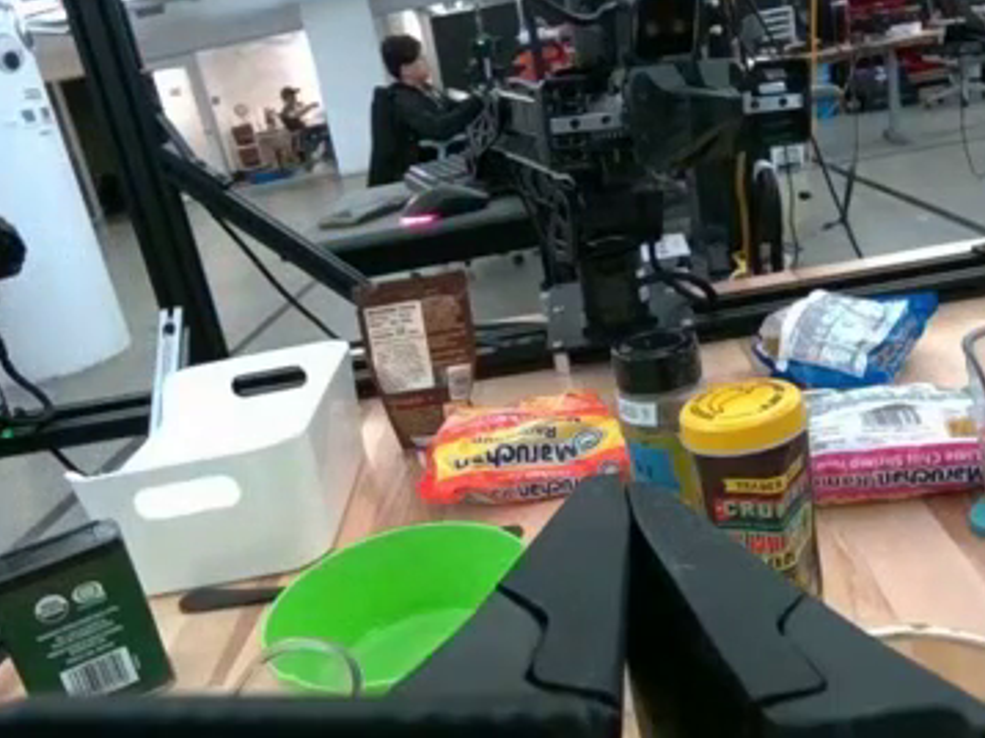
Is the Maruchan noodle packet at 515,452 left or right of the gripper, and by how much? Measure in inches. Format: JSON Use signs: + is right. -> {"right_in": -1.1}
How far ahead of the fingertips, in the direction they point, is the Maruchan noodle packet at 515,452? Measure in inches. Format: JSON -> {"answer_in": 15.7}
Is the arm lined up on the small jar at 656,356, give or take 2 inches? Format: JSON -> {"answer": false}
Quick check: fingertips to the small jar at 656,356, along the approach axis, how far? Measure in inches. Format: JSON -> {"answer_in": 12.5}
